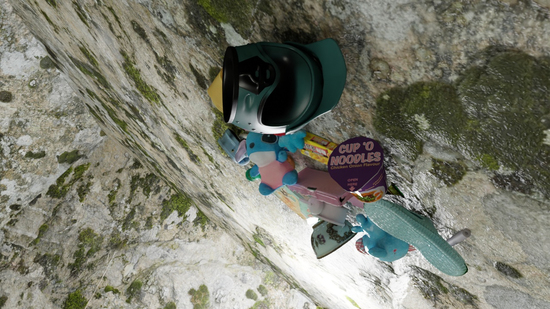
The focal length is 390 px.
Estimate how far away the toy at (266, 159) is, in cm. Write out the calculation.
Endpoints: (249, 132), (279, 188)
Physical span: about 17.6 cm
Apparent span = sqrt((279 - 249)^2 + (188 - 132)^2) = 64 px
Depth = focal length * physical span / apparent span = 390 * 17.6 / 64 = 107.3 cm
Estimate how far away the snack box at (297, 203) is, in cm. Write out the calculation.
Endpoints: (278, 188), (318, 221)
Physical span: about 17.0 cm
Apparent span = sqrt((318 - 278)^2 + (221 - 188)^2) = 52 px
Depth = focal length * physical span / apparent span = 390 * 17.0 / 52 = 127.5 cm
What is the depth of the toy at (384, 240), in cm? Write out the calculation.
Endpoints: (356, 215), (411, 251)
Physical span: about 17.7 cm
Apparent span = sqrt((411 - 356)^2 + (251 - 215)^2) = 66 px
Depth = focal length * physical span / apparent span = 390 * 17.7 / 66 = 104.6 cm
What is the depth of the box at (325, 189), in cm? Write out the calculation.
Endpoints: (297, 180), (363, 203)
Physical span: about 18.9 cm
Apparent span = sqrt((363 - 297)^2 + (203 - 180)^2) = 70 px
Depth = focal length * physical span / apparent span = 390 * 18.9 / 70 = 105.3 cm
